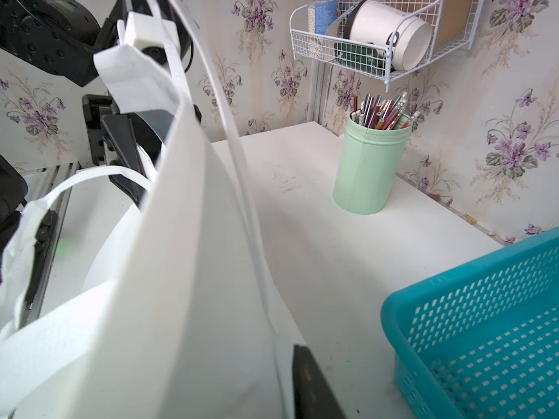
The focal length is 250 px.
Horizontal move in the image needed to bring the green pencil cup located at (x=373, y=149) to the blue basket located at (x=498, y=332): right.
Looking at the image, the green pencil cup located at (x=373, y=149) is positioned relative to the blue basket located at (x=498, y=332) in this vertical direction: up.
